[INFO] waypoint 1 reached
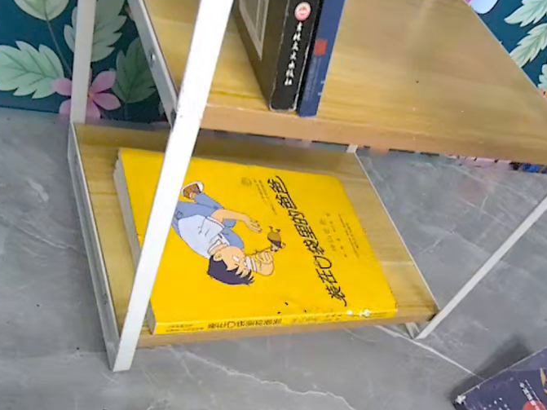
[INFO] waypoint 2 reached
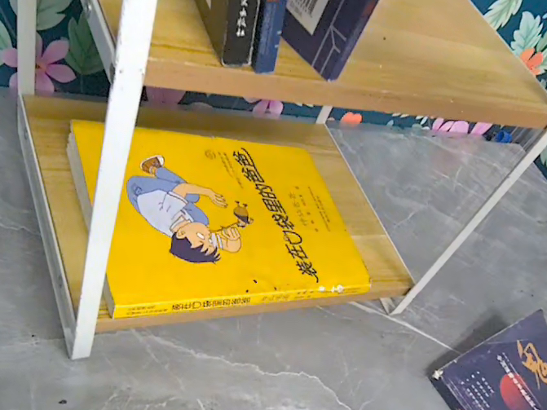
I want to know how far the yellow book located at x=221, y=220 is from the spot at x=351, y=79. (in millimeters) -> around 166 millimeters
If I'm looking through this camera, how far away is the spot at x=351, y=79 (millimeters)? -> around 281 millimeters
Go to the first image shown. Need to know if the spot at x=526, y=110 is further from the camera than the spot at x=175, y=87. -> yes
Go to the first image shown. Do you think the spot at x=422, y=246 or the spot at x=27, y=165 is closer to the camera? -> the spot at x=27, y=165
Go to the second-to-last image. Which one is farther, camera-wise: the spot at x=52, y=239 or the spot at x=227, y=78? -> the spot at x=52, y=239
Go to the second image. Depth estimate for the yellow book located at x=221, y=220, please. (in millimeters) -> around 412 millimeters
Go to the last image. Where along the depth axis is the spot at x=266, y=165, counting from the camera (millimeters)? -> around 475 millimeters
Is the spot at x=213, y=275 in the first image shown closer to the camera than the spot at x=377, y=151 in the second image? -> yes
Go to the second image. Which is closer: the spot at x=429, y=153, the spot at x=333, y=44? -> the spot at x=333, y=44
